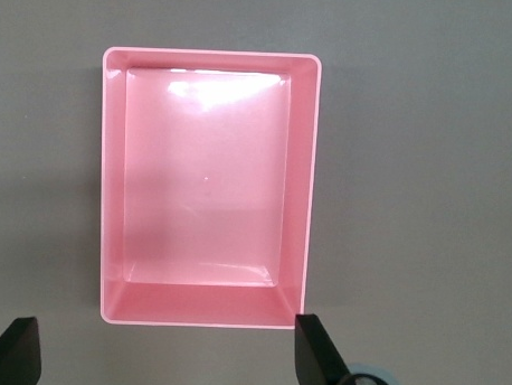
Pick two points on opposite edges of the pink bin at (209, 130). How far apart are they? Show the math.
Actual size ~ 32.3 cm
Edge pixels: (204, 324), (212, 51)
Size in pixels = sqrt((212 - 204)**2 + (324 - 51)**2) = 273 px
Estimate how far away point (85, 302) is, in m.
0.612
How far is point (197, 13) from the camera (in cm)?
55.8
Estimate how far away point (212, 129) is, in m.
0.582
